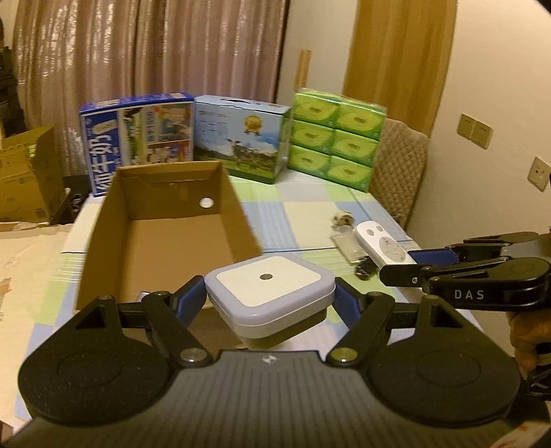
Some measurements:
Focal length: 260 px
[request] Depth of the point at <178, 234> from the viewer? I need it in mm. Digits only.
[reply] 494
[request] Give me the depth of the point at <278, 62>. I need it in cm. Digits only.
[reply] 136.6
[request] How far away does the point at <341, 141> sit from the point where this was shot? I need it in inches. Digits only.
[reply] 27.3
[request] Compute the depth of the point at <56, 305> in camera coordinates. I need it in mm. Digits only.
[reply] 298
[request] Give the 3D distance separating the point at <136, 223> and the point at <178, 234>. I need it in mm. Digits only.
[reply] 105
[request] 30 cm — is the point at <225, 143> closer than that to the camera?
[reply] No.
